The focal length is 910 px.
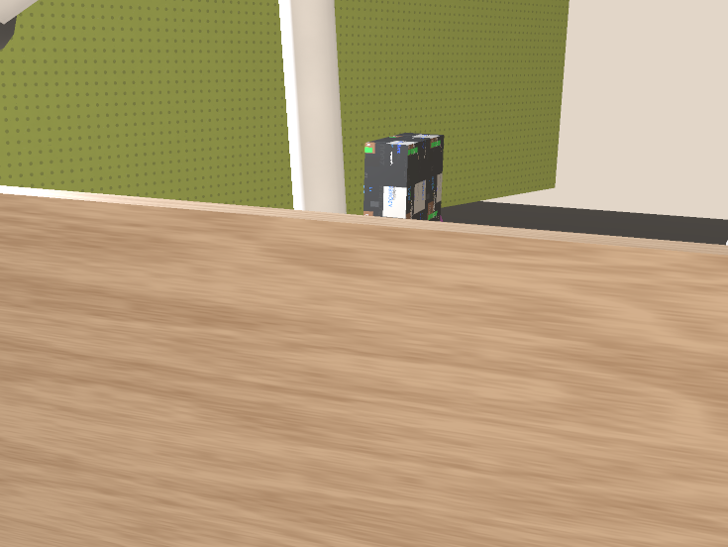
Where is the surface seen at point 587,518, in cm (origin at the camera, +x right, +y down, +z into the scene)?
(9.8, 10.7, 40.1)

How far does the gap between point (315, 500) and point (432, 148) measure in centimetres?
94.1

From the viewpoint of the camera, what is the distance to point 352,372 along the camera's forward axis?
420mm

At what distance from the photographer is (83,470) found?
1.581 ft

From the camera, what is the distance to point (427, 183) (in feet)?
4.35

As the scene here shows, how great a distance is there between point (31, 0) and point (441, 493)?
18.53 inches

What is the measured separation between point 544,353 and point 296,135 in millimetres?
431

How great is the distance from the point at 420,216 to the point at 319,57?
1.902ft

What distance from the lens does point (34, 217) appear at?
1.491 feet

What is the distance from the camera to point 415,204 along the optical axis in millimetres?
1284

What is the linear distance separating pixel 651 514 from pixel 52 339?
0.988 ft

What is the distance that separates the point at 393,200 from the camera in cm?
125.0

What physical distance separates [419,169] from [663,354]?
3.041ft

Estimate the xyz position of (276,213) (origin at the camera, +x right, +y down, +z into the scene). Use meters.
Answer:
(-0.040, -0.028, 0.422)

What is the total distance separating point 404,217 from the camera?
125.0cm

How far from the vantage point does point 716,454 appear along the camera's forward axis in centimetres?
37.7

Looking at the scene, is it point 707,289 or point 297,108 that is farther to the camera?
point 297,108

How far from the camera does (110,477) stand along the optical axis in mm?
477

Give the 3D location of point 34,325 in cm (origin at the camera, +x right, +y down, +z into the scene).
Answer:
(-17.0, 2.7, 47.0)
